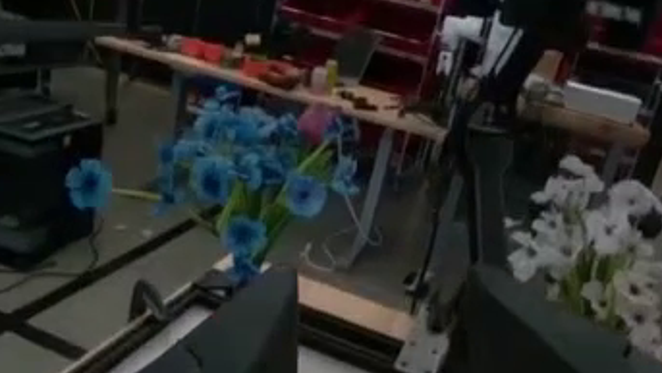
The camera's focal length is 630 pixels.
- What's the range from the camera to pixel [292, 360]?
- 0.09 m.
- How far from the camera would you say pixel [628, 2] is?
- 0.55 m.
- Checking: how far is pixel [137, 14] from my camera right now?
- 4.37 m.
